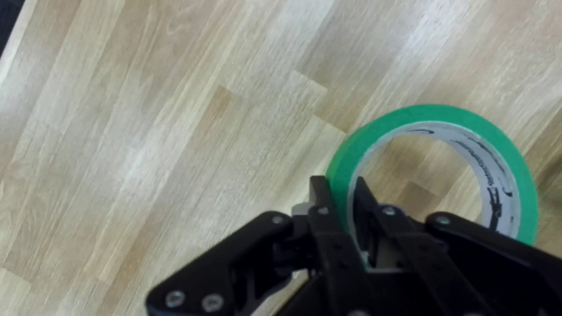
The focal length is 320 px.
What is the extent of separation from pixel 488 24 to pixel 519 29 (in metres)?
0.020

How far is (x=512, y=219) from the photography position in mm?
158

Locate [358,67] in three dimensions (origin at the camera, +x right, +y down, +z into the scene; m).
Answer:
(0.052, -0.062, 0.216)

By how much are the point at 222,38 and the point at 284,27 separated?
42 mm

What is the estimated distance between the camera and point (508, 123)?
217mm

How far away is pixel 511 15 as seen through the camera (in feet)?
0.677

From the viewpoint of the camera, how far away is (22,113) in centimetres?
23.3

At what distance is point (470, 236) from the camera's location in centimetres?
11.0

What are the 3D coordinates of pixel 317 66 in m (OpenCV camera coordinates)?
(0.025, -0.063, 0.217)

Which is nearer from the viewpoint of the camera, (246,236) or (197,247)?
(246,236)

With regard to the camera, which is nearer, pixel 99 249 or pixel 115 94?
pixel 115 94

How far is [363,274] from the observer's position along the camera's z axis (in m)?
0.085

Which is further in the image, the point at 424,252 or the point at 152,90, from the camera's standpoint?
the point at 152,90

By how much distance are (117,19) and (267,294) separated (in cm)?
20.6

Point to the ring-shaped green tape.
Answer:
(439, 113)

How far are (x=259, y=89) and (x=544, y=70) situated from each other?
187 mm

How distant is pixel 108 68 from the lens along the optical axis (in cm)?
22.4

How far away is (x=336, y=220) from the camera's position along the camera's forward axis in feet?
0.399
